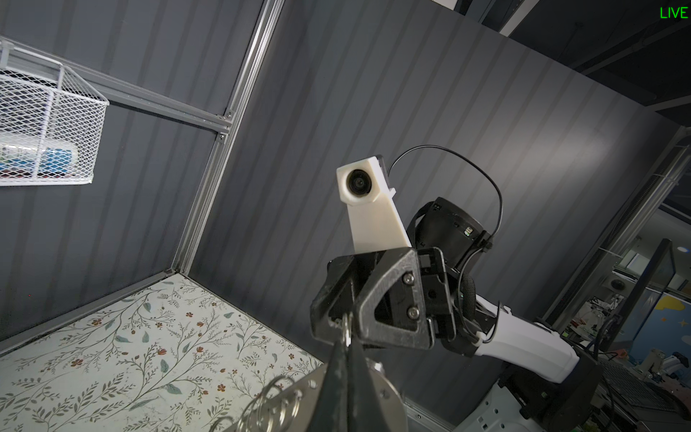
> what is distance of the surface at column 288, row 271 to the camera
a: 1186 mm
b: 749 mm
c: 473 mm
b
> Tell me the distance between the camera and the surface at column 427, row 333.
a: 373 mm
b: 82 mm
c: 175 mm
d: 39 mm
c
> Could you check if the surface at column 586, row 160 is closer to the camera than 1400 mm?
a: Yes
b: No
a
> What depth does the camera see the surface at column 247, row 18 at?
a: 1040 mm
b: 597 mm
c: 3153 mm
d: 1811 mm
b
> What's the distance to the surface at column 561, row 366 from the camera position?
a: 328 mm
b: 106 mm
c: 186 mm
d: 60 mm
a
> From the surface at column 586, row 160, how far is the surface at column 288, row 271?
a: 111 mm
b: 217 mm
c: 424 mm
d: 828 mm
d
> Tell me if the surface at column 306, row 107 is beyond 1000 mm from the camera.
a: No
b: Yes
a
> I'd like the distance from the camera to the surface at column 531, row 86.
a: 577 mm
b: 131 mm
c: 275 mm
a
